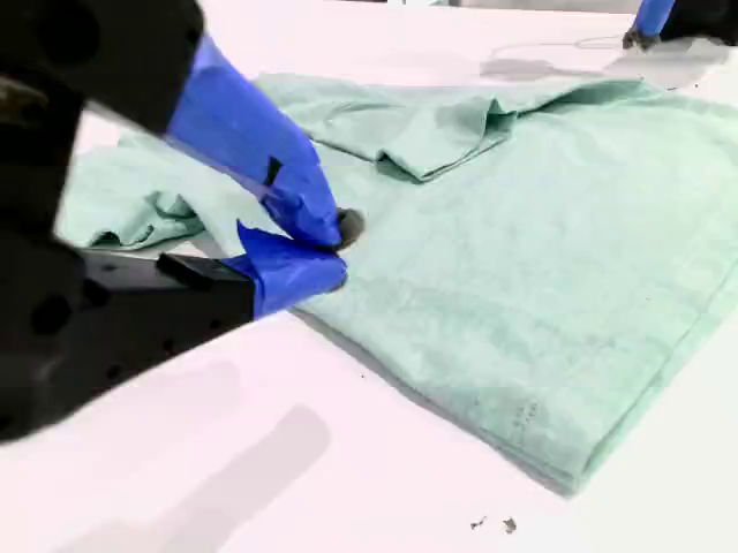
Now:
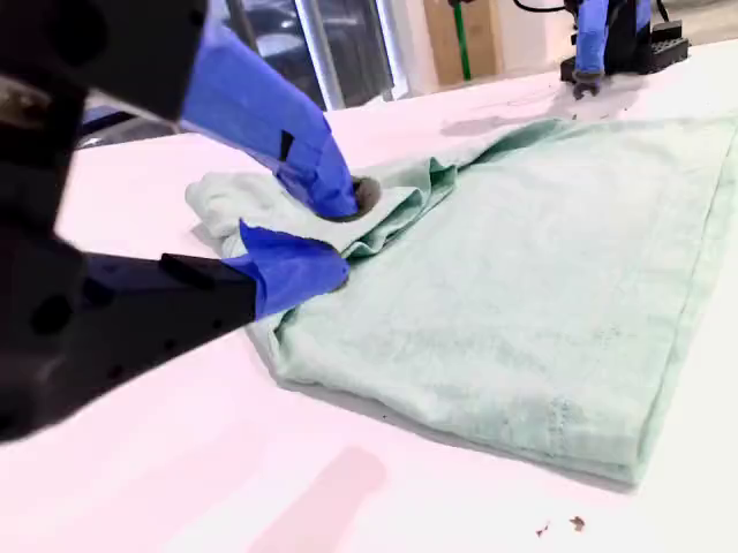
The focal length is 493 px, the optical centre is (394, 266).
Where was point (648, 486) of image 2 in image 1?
[584, 495]
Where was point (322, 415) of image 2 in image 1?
[313, 345]
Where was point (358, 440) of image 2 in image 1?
[340, 379]
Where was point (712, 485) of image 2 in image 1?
[639, 510]
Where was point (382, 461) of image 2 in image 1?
[357, 405]
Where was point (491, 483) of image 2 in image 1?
[448, 453]
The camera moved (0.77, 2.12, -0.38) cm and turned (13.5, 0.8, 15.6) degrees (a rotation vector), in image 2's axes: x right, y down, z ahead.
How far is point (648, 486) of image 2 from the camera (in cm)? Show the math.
Match in image 1: (584, 495)
Lens distortion: too large to triangulate
Estimated depth ≈ 11.4 cm
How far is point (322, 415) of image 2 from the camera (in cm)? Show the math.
Match in image 1: (313, 345)
Lens distortion: too large to triangulate
Estimated depth ≈ 15.8 cm
